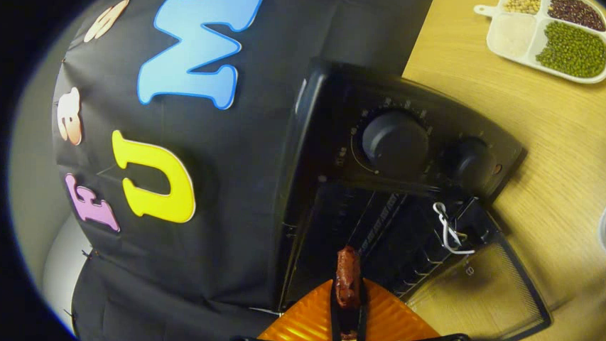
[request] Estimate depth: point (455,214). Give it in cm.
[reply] Estimated at 15.7cm.
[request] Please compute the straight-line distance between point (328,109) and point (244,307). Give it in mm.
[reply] I'd say 1034mm.
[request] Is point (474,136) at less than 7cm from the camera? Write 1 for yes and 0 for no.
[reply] 0
